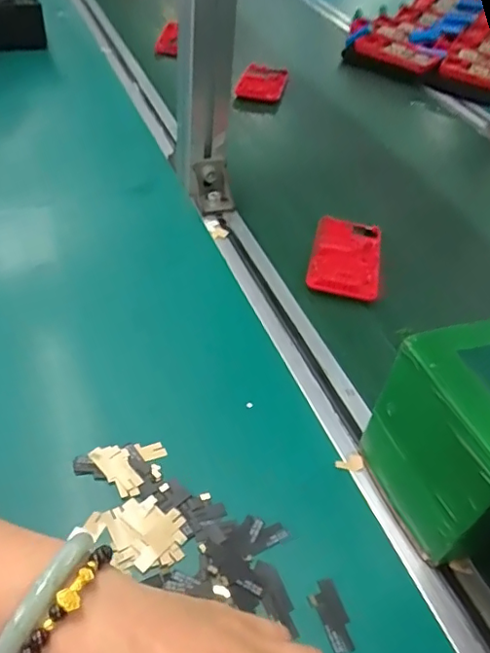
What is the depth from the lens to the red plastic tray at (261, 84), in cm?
75.9
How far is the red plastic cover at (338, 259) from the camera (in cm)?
50.8
